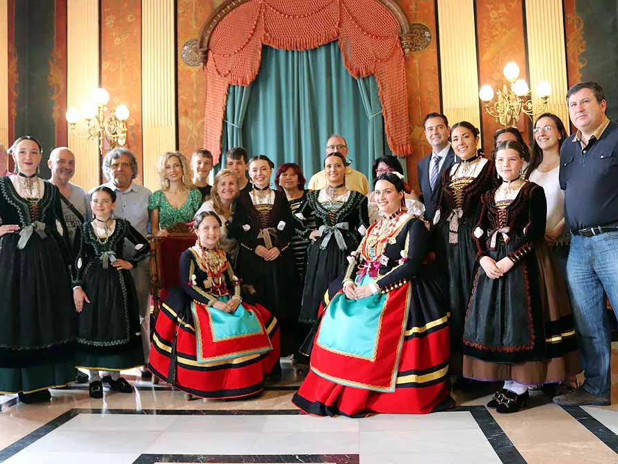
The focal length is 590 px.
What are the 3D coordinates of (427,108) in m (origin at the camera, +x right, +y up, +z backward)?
(1.46, 1.51, -7.19)

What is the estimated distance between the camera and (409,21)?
7.16 meters

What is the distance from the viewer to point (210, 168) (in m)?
4.78

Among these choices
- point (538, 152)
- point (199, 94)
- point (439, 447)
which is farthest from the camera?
point (199, 94)

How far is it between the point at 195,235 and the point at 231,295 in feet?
2.03

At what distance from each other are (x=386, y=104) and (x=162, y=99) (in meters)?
2.84

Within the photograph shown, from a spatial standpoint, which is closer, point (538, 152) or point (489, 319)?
point (489, 319)

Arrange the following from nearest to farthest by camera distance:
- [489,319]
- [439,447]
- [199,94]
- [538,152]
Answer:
[439,447], [489,319], [538,152], [199,94]

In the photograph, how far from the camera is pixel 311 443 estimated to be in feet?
8.90

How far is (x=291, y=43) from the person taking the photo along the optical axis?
7223 millimetres

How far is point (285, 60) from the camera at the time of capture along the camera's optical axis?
730 centimetres

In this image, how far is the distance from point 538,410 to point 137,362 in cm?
240

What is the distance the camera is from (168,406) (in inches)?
134

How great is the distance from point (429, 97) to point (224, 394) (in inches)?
195

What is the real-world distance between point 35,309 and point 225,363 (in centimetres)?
115

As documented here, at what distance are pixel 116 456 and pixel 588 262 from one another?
8.09 ft

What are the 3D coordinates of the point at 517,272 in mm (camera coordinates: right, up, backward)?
(1093, -211, -3055)

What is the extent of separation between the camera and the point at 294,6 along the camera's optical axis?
721cm

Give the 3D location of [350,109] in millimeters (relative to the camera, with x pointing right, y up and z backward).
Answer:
(510, 1495, -7173)

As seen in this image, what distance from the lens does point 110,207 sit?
3778 millimetres

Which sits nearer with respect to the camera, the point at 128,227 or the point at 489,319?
the point at 489,319

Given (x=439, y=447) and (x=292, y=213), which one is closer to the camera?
(x=439, y=447)

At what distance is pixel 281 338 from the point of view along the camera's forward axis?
402 cm
